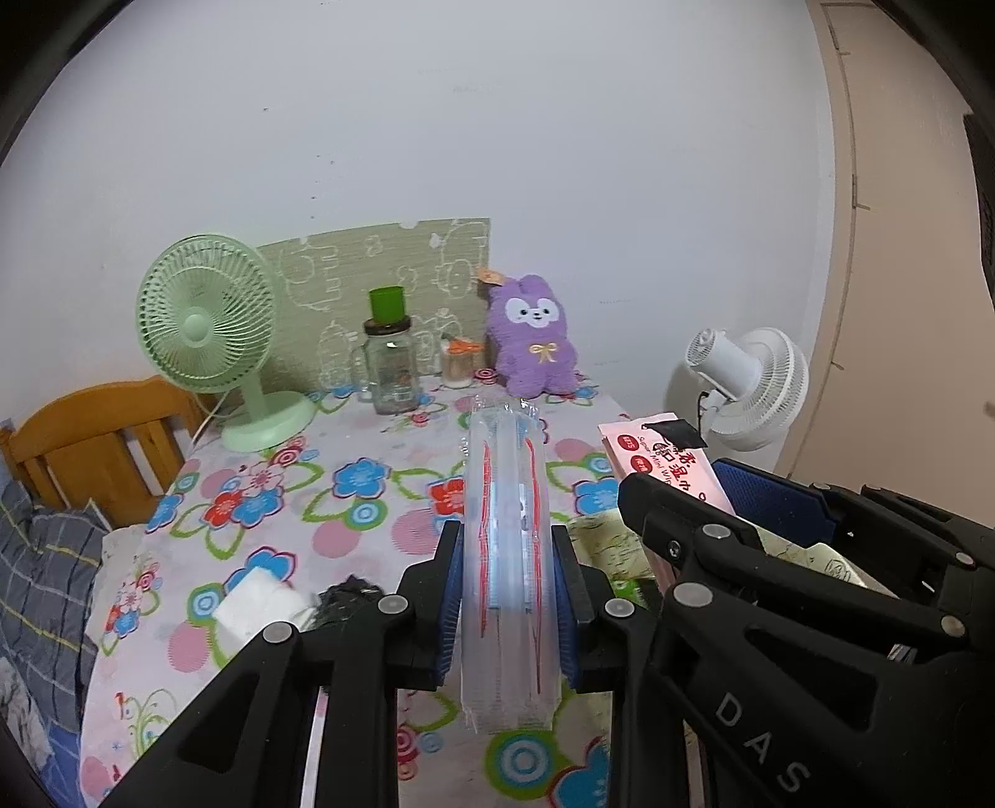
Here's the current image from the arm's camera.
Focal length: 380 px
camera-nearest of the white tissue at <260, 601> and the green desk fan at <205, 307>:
white tissue
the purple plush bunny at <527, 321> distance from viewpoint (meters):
0.599
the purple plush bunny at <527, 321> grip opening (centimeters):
11.7
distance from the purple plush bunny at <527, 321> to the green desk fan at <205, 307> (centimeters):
47.4
